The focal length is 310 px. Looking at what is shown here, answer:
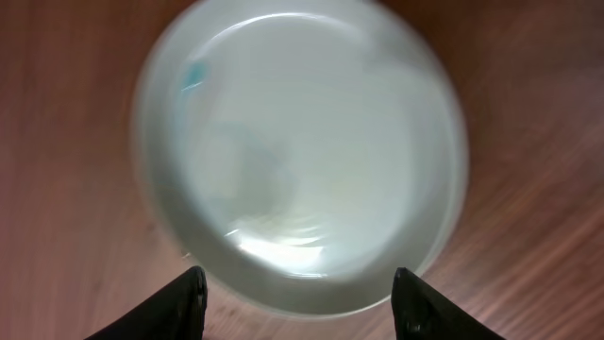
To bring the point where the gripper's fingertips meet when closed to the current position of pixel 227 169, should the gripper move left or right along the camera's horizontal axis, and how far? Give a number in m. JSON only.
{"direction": "left", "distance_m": 0.047}

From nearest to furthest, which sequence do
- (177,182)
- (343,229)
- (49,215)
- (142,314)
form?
(142,314)
(343,229)
(177,182)
(49,215)

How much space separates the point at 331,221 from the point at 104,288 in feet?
0.883

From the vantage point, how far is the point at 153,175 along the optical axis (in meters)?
0.203

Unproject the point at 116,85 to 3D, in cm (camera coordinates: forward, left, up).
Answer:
(23.2, 13.9, 6.4)

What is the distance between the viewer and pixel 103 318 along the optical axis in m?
0.330

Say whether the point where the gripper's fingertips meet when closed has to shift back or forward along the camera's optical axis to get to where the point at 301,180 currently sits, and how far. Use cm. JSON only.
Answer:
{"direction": "forward", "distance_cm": 9.5}

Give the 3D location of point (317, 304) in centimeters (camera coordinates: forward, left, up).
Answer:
(19.7, -1.2, -8.7)

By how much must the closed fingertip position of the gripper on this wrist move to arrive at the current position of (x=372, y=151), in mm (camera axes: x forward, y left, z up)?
(75, -41, 44)

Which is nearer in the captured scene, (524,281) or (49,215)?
(524,281)

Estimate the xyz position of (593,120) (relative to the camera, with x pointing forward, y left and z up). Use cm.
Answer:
(13.4, -12.9, 2.1)

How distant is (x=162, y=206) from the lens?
0.208m

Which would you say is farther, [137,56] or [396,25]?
[137,56]

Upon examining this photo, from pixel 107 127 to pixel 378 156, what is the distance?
0.217m

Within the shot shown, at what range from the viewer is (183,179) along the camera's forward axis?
211 millimetres

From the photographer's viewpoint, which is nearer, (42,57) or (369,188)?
(369,188)

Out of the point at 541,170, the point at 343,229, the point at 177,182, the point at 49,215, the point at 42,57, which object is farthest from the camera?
the point at 49,215

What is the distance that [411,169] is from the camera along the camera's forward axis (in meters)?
0.165

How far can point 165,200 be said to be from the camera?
0.685ft

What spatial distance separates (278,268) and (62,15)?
251 millimetres

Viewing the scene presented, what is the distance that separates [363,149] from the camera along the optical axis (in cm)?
17.1

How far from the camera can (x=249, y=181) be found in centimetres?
20.2

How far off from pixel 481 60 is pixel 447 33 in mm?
20

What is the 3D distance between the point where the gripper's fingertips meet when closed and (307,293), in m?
0.119

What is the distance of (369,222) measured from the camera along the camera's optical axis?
0.593 feet

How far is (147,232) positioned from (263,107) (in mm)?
166

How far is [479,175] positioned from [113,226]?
0.295 m
